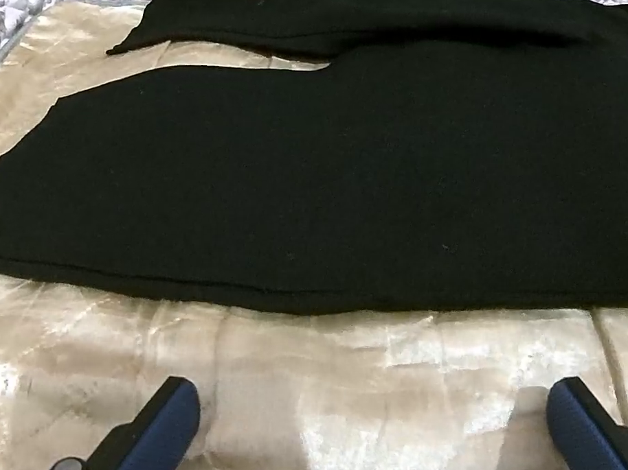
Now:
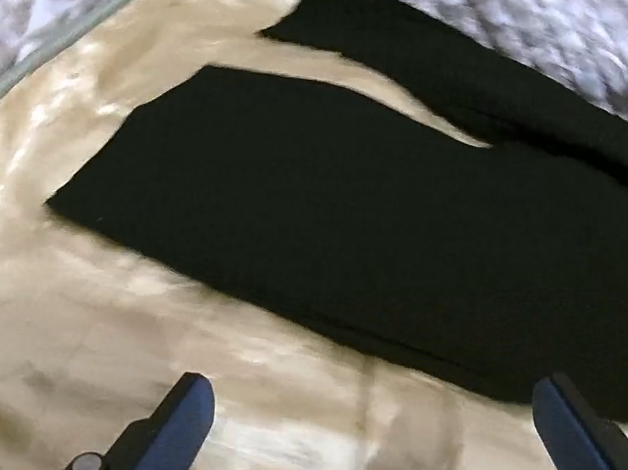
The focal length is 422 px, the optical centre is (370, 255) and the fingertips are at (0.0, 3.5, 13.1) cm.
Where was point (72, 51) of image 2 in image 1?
out of view
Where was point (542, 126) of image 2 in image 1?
[381, 23]
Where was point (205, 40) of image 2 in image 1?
[60, 79]
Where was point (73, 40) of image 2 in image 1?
out of view
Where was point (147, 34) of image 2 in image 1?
[9, 95]
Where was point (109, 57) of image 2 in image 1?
out of view
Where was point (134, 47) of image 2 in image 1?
[0, 110]
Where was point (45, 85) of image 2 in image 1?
out of view
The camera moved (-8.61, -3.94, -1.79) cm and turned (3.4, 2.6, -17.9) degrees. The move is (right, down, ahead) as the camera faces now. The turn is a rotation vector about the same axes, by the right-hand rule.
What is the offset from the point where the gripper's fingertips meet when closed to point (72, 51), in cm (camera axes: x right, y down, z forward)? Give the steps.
Match in image 1: out of view, so can't triangulate
Depth ≈ 19.3 cm
Right of the camera ≈ -18.7 cm
Down from the camera ≈ -12.8 cm
Offset = (right, down, depth) - fingertips = (-18.7, -12.8, 19.3) - (0.0, 3.5, 13.1) = (-18.7, -16.3, 6.2) cm
Would the fingertips close on that exact spot? no
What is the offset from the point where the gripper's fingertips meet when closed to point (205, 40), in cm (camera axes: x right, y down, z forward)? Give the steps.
Match in image 1: (60, 79)
Lens distortion: too large to triangulate
Depth ≈ 26.7 cm
Right of the camera ≈ -12.2 cm
Down from the camera ≈ -15.9 cm
Offset = (right, down, depth) - fingertips = (-12.2, -15.9, 26.7) - (0.0, 3.5, 13.1) = (-12.2, -19.4, 13.6) cm
Would the fingertips close on that exact spot? no
